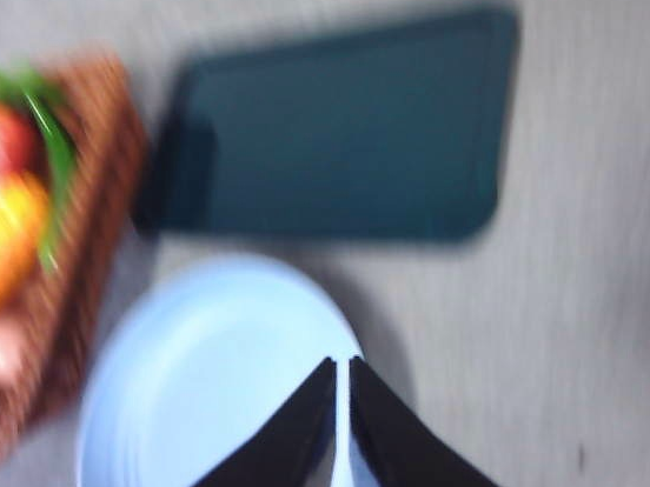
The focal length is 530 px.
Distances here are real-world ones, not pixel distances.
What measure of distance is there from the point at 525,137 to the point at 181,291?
215mm

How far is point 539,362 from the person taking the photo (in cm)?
23.7

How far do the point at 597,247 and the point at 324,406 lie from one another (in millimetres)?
191

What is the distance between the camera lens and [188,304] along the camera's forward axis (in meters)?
0.333

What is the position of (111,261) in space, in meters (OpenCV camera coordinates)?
(-0.157, 0.013, 0.398)

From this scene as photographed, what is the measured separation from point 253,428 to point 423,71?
0.225m

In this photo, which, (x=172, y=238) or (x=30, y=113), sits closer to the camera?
(x=172, y=238)

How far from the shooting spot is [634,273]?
229mm

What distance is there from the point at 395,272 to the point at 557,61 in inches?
5.44

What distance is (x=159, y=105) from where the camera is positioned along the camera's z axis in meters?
0.420

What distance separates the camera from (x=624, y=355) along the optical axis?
0.727 feet

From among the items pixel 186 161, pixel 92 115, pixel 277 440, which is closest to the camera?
pixel 277 440

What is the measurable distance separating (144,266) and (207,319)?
0.257ft

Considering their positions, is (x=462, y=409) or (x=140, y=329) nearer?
(x=462, y=409)

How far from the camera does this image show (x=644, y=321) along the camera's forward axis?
0.222 metres

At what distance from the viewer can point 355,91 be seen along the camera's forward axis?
12.83 inches

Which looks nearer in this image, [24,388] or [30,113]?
[24,388]

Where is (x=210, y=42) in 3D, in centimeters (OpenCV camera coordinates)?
(-8.8, -15.4, 41.3)

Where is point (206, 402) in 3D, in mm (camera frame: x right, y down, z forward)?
(-70, 95, 319)

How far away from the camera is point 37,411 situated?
34.3 cm

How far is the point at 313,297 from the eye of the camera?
28.8 cm

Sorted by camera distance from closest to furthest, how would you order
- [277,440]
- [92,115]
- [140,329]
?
1. [277,440]
2. [140,329]
3. [92,115]

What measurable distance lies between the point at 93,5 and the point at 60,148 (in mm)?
193
